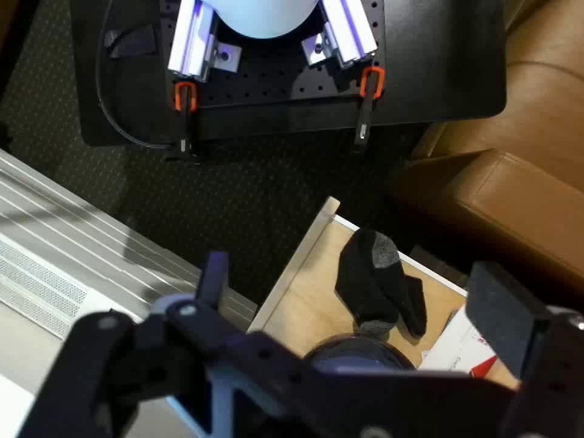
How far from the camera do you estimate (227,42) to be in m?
0.63

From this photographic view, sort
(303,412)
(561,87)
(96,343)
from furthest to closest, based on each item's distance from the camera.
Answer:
(561,87) > (96,343) > (303,412)

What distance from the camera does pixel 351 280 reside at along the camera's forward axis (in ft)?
2.23

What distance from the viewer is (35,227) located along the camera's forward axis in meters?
0.96

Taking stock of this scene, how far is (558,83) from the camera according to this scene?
0.90m

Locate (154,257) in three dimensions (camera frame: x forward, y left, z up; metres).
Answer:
(1.265, 0.394, -0.111)

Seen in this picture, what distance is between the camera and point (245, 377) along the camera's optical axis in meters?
0.09

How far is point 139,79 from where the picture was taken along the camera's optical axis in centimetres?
65.9

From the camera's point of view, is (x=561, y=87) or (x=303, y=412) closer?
(x=303, y=412)

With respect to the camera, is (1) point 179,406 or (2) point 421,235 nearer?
(1) point 179,406

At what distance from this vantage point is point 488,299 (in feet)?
0.49

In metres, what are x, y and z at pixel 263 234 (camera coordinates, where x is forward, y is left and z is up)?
(1.429, 0.092, -0.050)

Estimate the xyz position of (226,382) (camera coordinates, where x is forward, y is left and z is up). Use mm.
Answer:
(92, 14, -34)

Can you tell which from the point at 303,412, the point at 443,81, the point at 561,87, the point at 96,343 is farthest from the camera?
the point at 561,87

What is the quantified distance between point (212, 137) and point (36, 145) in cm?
109.6

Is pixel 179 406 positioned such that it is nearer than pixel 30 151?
Yes

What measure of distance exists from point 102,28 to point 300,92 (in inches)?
12.26

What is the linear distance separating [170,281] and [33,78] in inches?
34.52

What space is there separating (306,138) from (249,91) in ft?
2.50

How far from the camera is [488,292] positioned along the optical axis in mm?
149

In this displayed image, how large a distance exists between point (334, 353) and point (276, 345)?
0.56 metres

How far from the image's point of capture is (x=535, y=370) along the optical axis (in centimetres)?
9.2

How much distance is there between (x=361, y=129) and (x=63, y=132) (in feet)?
3.94
